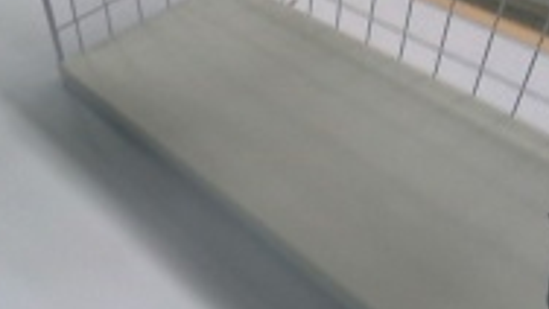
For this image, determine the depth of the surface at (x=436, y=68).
~38.7 centimetres
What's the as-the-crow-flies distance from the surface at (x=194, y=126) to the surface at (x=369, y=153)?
~9.7 centimetres
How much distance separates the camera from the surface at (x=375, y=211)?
~31.5 centimetres
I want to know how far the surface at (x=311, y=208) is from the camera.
~31.5 centimetres
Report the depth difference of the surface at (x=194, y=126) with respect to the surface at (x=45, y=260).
~4.9 centimetres
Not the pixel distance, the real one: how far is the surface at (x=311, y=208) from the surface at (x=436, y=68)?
~13.1 centimetres
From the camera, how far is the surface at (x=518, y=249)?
~30.0 centimetres
